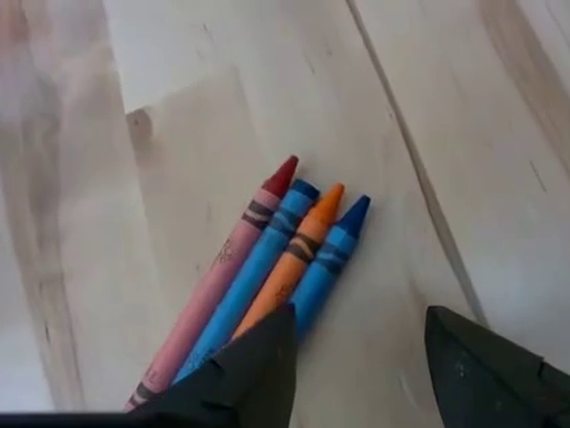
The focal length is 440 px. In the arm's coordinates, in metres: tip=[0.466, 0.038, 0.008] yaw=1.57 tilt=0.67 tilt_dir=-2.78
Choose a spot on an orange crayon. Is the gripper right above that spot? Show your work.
Orange crayon: pixel (302, 248)
Spot straight below the gripper: (370, 327)
Offset right in the image ≈ -0.017 m
Offset up in the image ≈ 0.021 m
Image right, in the arm's axes = (cos(yaw), sin(yaw)) = (cos(1.57), sin(1.57)) = (0.001, 1.000)
Image up, in the arm's axes = (-sin(yaw), cos(yaw)) = (-1.000, 0.001)
Move = offset right * image right + offset up * image up = -0.017 * (0.001, 1.000) + 0.021 * (-1.000, 0.001) = (-0.021, -0.017) m
Target = tip + move = (0.466, 0.038) + (-0.021, -0.017) = (0.445, 0.021) m
Distance to move = sqrt((-0.021)^2 + (-0.017)^2) = 0.027 m
Lined up (within 0.02 m)? 0.027 >= 0.02, so no
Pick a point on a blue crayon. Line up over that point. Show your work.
Blue crayon: pixel (302, 194)
Spot straight below the gripper: (370, 327)
Offset right in the image ≈ -0.017 m
Offset up in the image ≈ 0.036 m
Image right, in the arm's axes = (cos(yaw), sin(yaw)) = (cos(1.57), sin(1.57)) = (0.001, 1.000)
Image up, in the arm's axes = (-sin(yaw), cos(yaw)) = (-1.000, 0.001)
Move = offset right * image right + offset up * image up = -0.017 * (0.001, 1.000) + 0.036 * (-1.000, 0.001) = (-0.036, -0.017) m
Target = tip + move = (0.466, 0.038) + (-0.036, -0.017) = (0.430, 0.021) m
Distance to move = sqrt((-0.036)^2 + (-0.017)^2) = 0.040 m
Lined up to begin with (within 0.02 m)? 0.040 >= 0.02, so no
